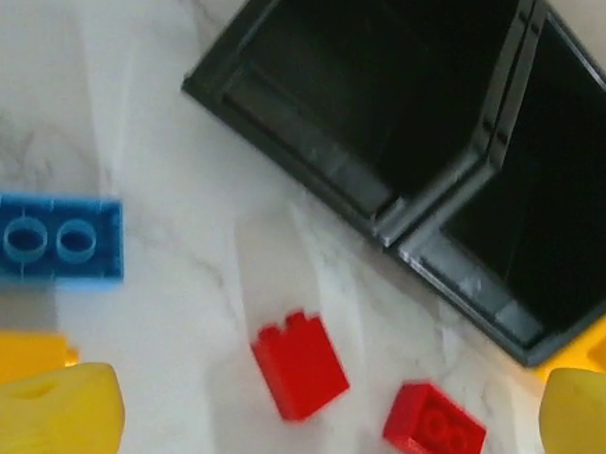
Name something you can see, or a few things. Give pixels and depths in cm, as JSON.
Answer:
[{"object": "blue lego", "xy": [15, 238], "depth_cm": 18.9}, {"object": "red lego", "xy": [298, 368], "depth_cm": 23.8}]

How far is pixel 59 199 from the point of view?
0.640 feet

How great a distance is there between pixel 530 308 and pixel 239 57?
0.20 m

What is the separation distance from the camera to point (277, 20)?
11.77 inches

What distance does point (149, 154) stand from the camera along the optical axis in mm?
242

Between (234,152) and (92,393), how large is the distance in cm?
19.0

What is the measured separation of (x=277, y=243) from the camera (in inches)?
10.48

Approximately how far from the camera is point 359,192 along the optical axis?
25.2 centimetres

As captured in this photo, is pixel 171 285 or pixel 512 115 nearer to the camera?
pixel 171 285

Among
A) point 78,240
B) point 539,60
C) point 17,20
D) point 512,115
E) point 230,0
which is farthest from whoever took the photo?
point 539,60

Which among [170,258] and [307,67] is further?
[307,67]

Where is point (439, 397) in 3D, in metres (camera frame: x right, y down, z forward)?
(0.068, 0.085, 0.267)

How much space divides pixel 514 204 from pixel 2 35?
1.022 ft

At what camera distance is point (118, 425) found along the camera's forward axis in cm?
9.7

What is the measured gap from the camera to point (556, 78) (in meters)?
0.34

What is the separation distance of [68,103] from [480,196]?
24.9cm

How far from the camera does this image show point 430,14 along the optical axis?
33.2 centimetres

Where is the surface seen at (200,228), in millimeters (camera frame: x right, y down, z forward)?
(-46, 1, 247)
